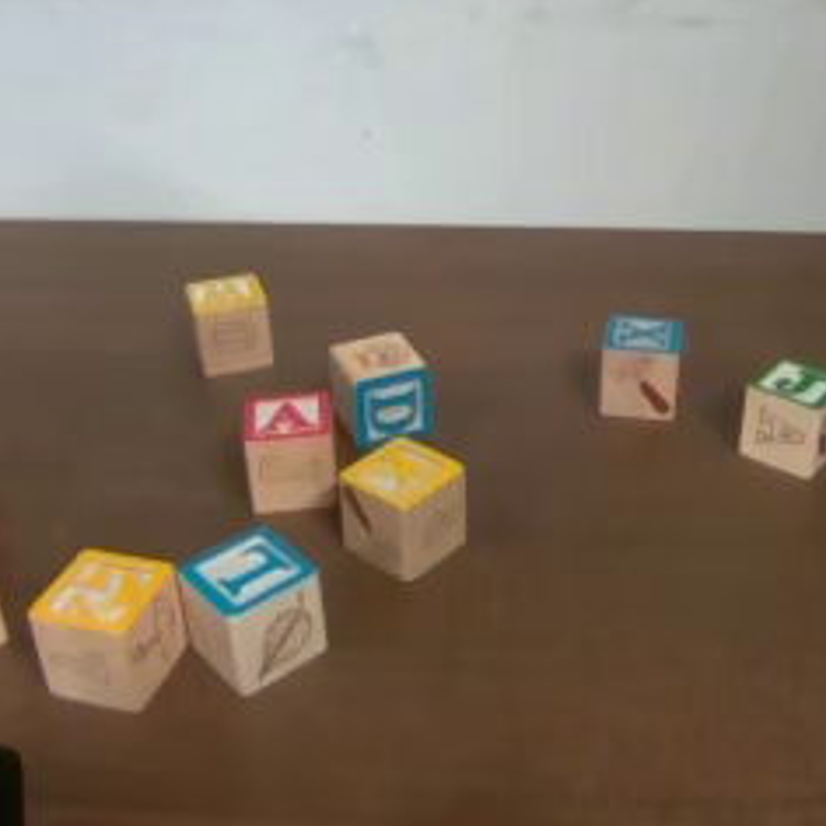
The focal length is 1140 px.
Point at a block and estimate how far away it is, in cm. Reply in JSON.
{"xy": [106, 614], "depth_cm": 31.4}
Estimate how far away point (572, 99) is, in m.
0.60
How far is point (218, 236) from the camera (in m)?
0.62
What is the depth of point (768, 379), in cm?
43.6
